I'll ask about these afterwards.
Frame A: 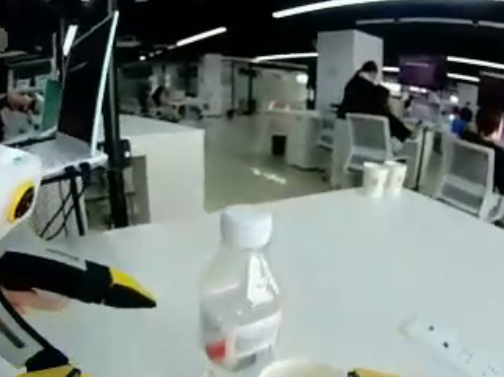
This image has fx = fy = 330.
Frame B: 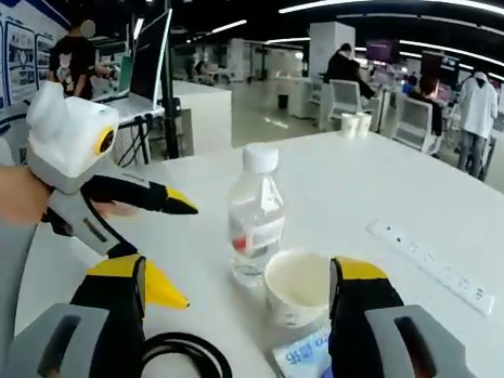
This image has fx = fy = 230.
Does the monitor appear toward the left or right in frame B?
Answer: left
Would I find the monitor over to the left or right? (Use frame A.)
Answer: left
